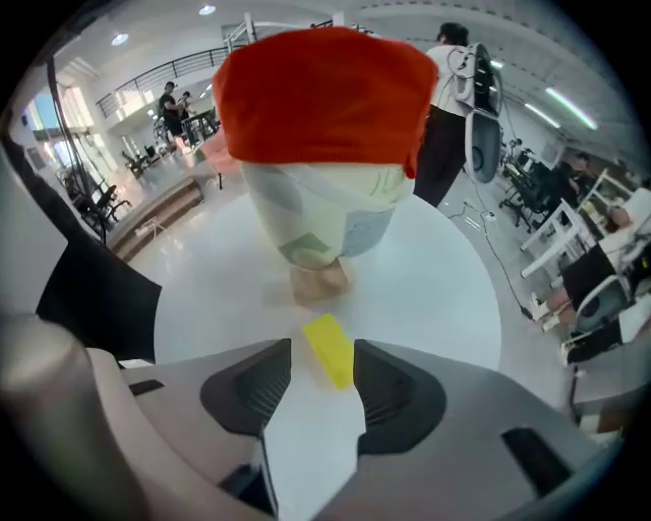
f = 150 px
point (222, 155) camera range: 1.19 m
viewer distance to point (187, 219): 1.31 m
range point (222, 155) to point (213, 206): 0.54 m
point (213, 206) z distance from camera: 1.38 m
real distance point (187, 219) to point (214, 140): 0.91 m
